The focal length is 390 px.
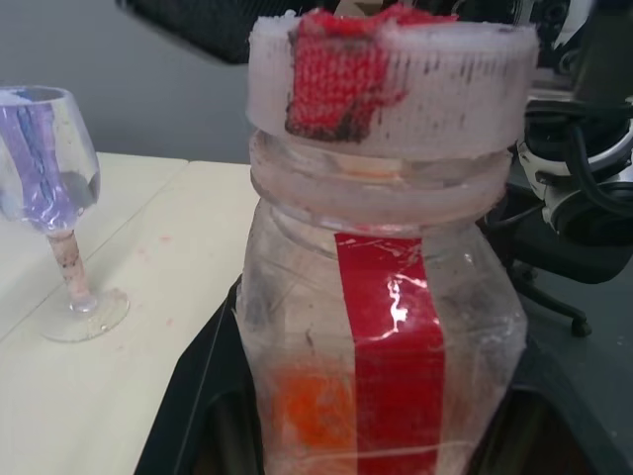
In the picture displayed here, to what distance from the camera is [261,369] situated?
6.1 cm

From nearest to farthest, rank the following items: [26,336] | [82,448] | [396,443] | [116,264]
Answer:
[396,443]
[82,448]
[26,336]
[116,264]

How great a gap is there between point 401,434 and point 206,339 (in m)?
0.036

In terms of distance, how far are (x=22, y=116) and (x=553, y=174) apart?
333 millimetres

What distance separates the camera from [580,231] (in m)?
0.264

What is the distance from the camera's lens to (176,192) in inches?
21.09

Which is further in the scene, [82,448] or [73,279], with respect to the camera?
[73,279]

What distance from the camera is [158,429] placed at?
2.24 inches

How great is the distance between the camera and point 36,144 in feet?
0.775

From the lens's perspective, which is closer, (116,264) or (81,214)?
(81,214)

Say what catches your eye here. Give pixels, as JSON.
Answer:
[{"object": "wine glass", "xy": [55, 199]}]

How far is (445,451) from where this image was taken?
0.202 ft

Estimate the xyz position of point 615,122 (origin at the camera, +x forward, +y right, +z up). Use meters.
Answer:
(0.214, 0.164, 0.066)

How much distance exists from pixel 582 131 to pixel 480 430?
221mm

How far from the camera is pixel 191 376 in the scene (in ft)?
0.205

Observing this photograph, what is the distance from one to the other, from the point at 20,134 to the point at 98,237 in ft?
0.710

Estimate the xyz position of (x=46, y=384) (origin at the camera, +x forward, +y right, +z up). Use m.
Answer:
(0.262, -0.184, -0.097)

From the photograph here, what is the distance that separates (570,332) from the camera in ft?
3.298
